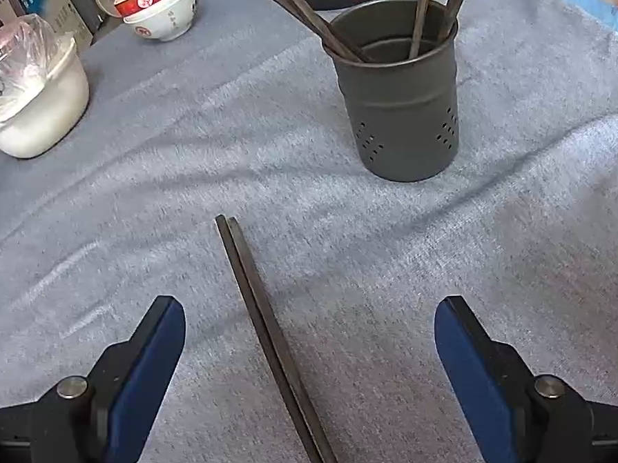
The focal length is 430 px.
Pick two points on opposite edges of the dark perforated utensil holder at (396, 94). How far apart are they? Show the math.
Actual size ≈ 6.9 cm
Edge pixels: (341, 90), (456, 88)
Size in the image = sqrt((456 - 341)^2 + (90 - 88)^2) = 115 px
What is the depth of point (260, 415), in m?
0.21
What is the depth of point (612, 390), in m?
0.16
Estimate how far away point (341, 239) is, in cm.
27.2
